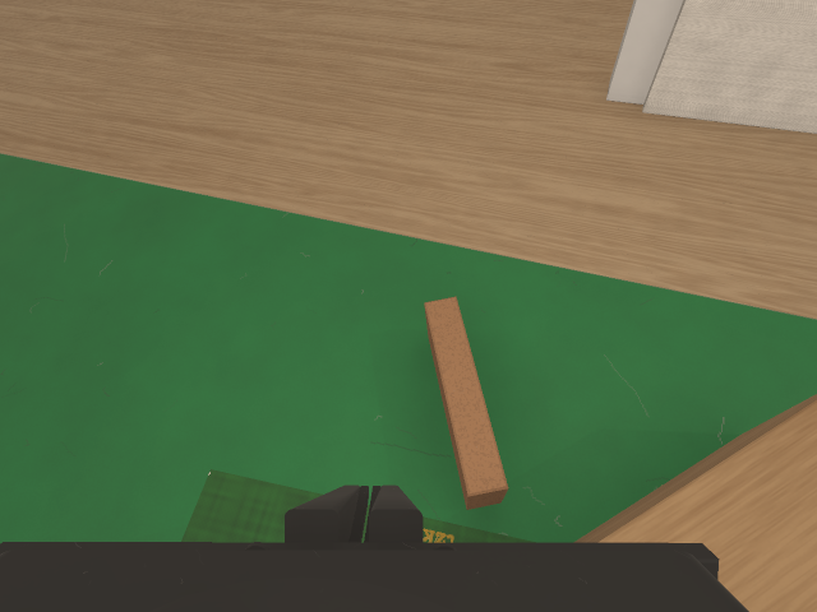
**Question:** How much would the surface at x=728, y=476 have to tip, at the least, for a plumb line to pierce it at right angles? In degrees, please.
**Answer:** about 0 deg

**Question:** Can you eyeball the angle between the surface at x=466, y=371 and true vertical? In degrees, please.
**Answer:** about 89 deg

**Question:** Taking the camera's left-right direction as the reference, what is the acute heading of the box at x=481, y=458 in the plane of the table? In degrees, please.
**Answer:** about 80 deg

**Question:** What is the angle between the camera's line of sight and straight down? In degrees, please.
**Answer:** about 31 deg

